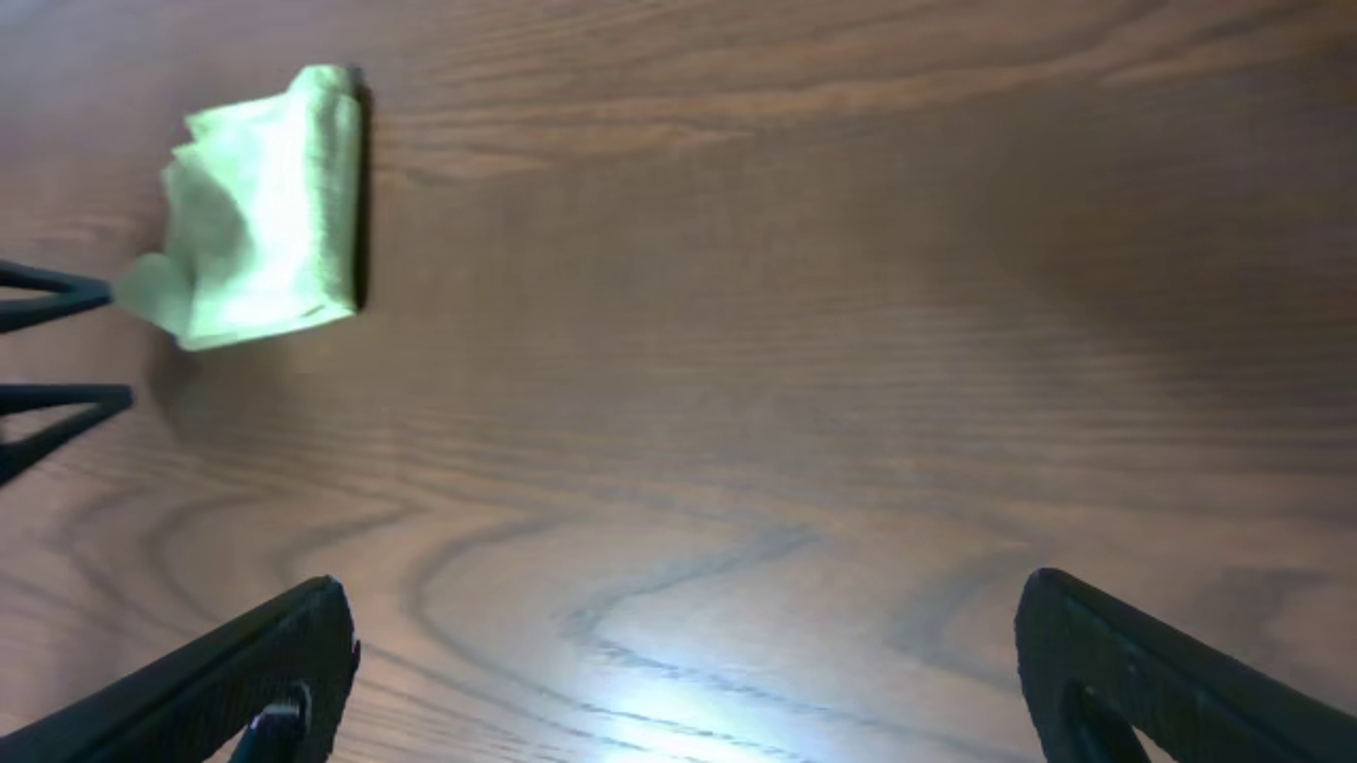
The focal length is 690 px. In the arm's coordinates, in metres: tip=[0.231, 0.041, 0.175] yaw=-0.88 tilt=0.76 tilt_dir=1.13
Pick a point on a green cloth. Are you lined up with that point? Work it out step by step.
Green cloth: pixel (247, 278)
Spot straight below the gripper: (857, 580)
Gap right in the image ≈ -0.326 m
Gap up in the image ≈ 0.161 m
Image right, in the arm's axes = (cos(yaw), sin(yaw)) = (cos(-0.88), sin(-0.88)) = (0.637, -0.771)
Image up, in the arm's axes = (-sin(yaw), cos(yaw)) = (0.771, 0.637)
Move = gap right × image right + gap up × image up = -0.326 × (0.637, -0.771) + 0.161 × (0.771, 0.637) = (-0.084, 0.354) m
Target = tip + move = (0.231, 0.041) + (-0.084, 0.354) = (0.147, 0.395) m
Length of the move = √((-0.084)² + 0.354²) = 0.364 m
Lined up (within 0.02 m)? 0.364 ≥ 0.02, so no
